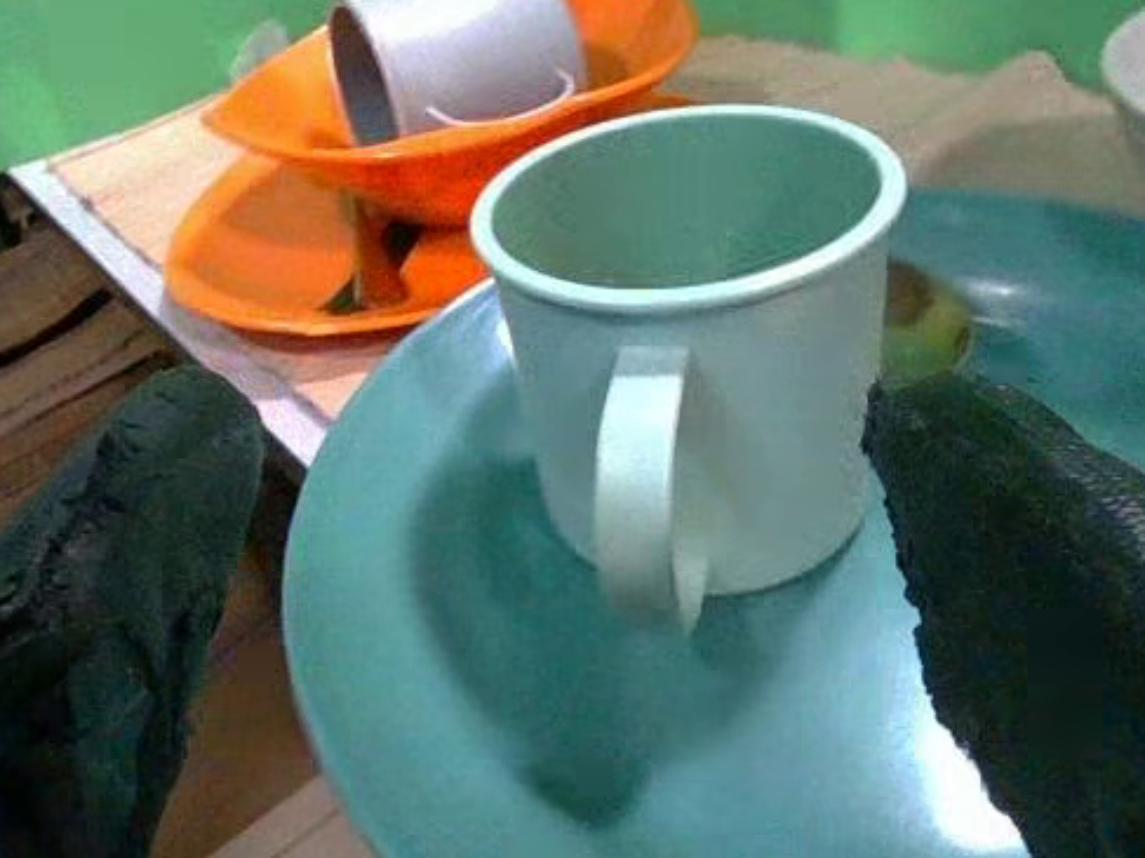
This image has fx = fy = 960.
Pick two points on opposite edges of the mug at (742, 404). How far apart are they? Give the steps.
Actual size ≈ 10.4 cm
Edges: (662, 110), (790, 580)
Apparent size = √((790 − 662)² + (580 − 110)²) = 487 px
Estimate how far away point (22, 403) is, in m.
0.639
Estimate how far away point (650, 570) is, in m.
0.153
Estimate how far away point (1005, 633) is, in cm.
7.6
